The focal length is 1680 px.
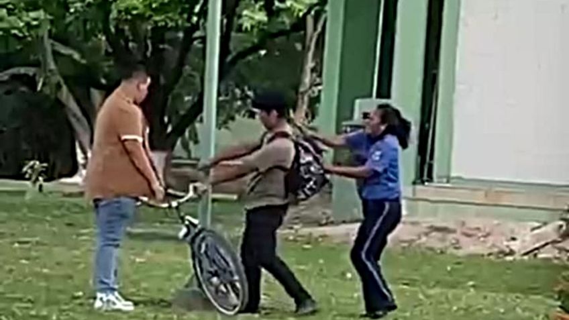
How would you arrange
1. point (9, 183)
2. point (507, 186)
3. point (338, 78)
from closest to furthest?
point (507, 186) < point (338, 78) < point (9, 183)

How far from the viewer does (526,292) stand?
47.8ft

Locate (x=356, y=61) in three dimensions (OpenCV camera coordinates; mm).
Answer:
(1019, -1393, 23703)

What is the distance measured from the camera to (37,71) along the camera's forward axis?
3369 centimetres

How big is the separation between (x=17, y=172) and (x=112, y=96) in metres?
25.5

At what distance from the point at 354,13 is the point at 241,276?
13.0m

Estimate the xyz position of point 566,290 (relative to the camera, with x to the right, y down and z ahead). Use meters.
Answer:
(1.30, 0.61, 7.76)

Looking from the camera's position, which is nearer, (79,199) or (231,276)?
(231,276)

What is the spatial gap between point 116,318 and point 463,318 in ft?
8.96

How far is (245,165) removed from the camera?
10625mm

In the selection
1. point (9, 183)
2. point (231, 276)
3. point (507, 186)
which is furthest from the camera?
point (9, 183)

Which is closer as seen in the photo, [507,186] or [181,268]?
[181,268]

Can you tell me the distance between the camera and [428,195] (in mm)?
20125

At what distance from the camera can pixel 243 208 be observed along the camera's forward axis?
11.3 metres

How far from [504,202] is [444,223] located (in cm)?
80

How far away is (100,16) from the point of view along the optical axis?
31094 mm

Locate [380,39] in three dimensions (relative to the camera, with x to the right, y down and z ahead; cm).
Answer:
(134, -169, 2353)

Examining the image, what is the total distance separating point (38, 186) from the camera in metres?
30.7

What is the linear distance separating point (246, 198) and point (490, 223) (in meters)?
8.90

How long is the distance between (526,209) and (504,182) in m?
0.62

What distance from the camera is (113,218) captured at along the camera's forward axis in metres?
10.7

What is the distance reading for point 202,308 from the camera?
36.8 ft
